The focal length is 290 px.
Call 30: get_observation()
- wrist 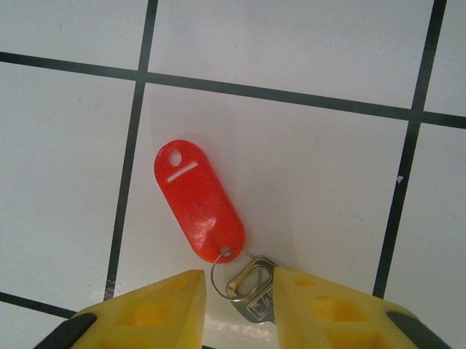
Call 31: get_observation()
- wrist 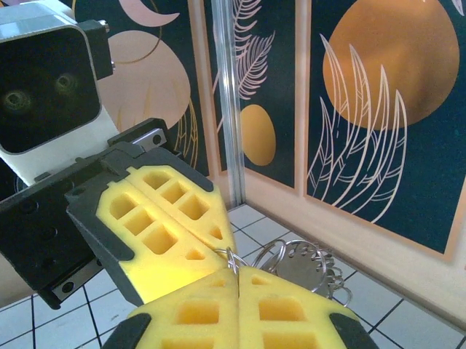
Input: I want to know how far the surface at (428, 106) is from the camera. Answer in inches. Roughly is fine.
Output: 17
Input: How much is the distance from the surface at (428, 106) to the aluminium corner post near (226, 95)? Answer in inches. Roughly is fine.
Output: 20
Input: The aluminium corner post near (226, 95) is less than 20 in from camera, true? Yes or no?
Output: No
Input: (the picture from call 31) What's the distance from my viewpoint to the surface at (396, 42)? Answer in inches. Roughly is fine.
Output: 18
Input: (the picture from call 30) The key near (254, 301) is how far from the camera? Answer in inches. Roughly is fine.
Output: 4
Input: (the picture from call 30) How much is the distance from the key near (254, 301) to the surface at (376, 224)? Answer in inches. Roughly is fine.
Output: 2
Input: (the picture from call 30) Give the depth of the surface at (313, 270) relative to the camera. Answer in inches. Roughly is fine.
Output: 4
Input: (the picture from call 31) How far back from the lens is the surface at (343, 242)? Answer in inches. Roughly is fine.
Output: 27
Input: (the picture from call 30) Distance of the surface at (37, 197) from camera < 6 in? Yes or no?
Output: Yes
